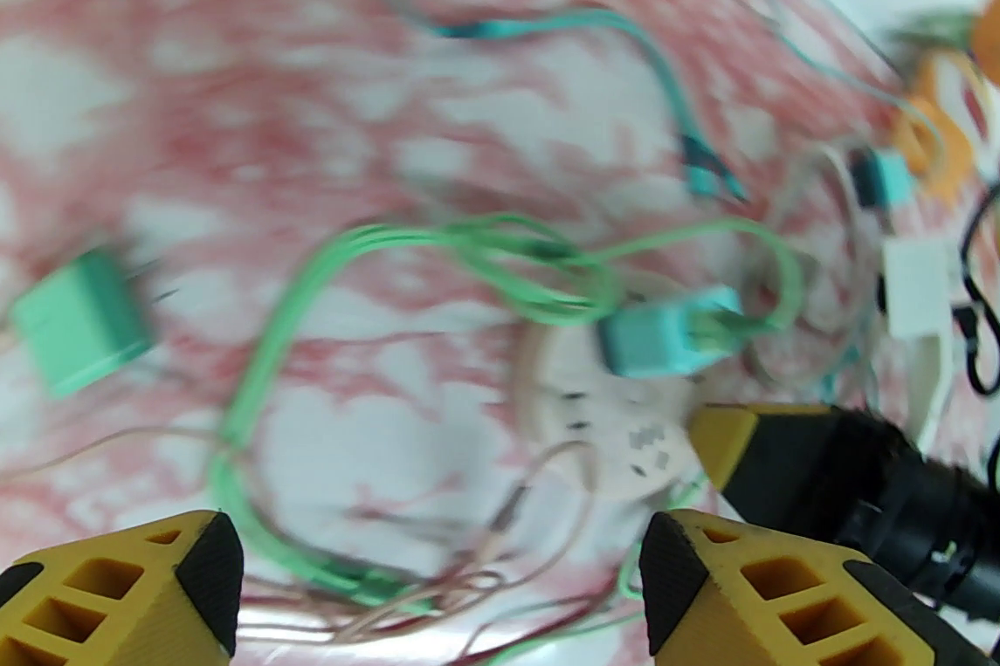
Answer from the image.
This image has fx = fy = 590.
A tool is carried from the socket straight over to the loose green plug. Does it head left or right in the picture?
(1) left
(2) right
1
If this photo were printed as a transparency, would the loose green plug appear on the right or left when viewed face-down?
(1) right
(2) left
1
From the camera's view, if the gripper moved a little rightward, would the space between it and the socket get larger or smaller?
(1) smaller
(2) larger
1
